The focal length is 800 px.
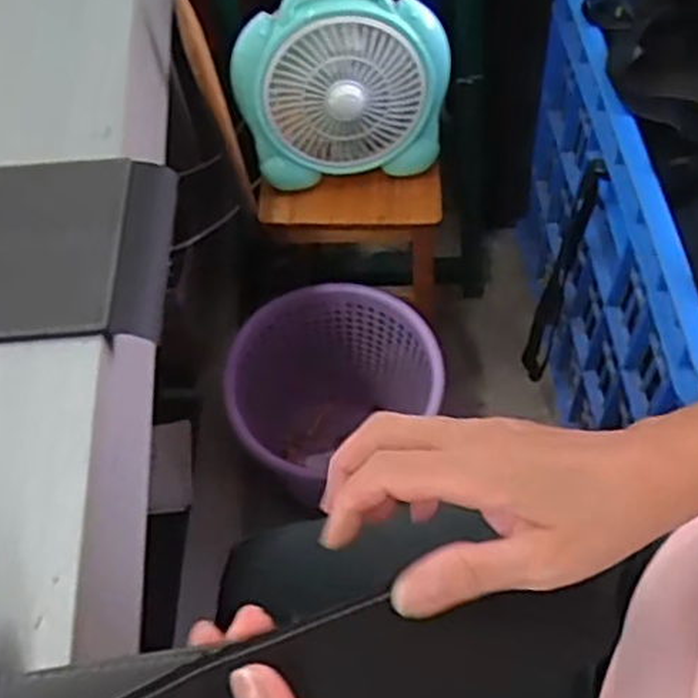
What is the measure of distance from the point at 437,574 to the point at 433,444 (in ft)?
0.179

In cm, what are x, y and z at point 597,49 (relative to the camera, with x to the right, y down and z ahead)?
(27.1, -32.7, 85.4)

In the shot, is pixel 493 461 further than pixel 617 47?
No

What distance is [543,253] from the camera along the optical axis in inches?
47.87

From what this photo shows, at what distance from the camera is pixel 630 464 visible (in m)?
0.327

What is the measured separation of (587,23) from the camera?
886 mm

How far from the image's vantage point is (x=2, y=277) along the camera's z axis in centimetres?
54.8

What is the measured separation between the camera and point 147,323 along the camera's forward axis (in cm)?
53.7

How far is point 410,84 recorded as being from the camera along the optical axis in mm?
893

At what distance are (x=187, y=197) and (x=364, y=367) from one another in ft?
1.128

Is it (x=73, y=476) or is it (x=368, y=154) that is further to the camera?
(x=368, y=154)

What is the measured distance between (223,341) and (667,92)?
639mm

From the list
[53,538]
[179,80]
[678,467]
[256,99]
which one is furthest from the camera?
[179,80]

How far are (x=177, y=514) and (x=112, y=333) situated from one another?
521 mm

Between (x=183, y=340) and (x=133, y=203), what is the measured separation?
487 millimetres

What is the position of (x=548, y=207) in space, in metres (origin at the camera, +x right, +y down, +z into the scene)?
(0.295, -0.208, 1.165)

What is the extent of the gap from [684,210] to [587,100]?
0.768 ft

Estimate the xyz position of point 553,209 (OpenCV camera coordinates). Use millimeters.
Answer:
(297, -203, 1148)

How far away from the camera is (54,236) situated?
1.855 ft

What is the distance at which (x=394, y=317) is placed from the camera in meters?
1.073

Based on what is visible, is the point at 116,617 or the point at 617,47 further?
the point at 617,47

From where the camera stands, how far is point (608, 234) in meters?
0.894

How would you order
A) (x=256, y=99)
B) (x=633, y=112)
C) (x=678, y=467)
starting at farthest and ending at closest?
(x=256, y=99) > (x=633, y=112) > (x=678, y=467)
